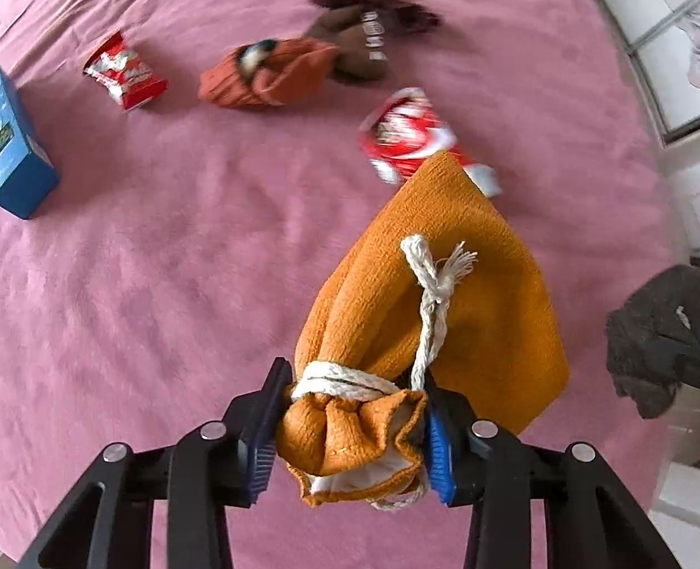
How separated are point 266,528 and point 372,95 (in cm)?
29.9

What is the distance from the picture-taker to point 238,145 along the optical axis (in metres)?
0.197

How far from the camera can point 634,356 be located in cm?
12.0

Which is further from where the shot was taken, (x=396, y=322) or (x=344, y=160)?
(x=344, y=160)

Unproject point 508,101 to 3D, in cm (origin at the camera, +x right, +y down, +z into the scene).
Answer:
(13.0, -15.0, 23.1)

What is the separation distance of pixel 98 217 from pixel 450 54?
0.294 m

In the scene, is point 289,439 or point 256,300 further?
point 256,300

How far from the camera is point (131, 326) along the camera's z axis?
177 millimetres

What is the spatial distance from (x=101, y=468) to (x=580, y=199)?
32.8 cm

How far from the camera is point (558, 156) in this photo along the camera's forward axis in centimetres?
23.3

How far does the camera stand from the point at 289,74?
163 mm

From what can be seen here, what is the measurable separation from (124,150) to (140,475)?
0.702ft

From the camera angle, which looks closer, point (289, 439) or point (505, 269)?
point (289, 439)

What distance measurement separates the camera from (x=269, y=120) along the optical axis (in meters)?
0.201

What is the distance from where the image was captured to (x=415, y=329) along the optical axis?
10.0cm

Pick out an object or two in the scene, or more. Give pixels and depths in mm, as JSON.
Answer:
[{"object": "big red snack wrapper", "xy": [406, 139], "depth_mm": 184}]

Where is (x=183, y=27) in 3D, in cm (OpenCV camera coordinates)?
(-14.0, -21.6, 20.2)

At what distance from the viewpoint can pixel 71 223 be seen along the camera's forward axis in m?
0.175
